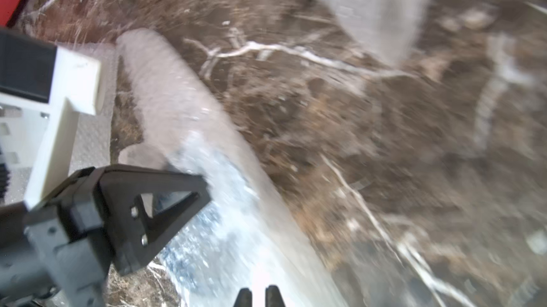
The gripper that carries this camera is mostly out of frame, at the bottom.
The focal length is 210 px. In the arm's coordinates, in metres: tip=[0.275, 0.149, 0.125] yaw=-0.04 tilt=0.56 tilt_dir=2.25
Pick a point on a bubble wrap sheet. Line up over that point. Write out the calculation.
Bubble wrap sheet: pixel (91, 143)
Going straight down, the gripper lands at: (306, 230)
Offset right in the image: about -0.309 m
Offset up in the image: about 0.084 m
Image right, in the arm's axes = (cos(yaw), sin(yaw)) = (cos(-0.04), sin(-0.04)) = (0.999, -0.040)
Image up, in the arm's axes = (-sin(yaw), cos(yaw)) = (0.040, 0.999)
Move = offset right * image right + offset up * image up = -0.309 * (0.999, -0.040) + 0.084 * (0.040, 0.999) = (-0.305, 0.096) m
Target = tip + move = (0.275, 0.149) + (-0.305, 0.096) = (-0.030, 0.245) m
Length of the move = sqrt((-0.305)^2 + 0.096^2) = 0.320 m
Lined up already (within 0.02 m)? 0.320 >= 0.02, so no
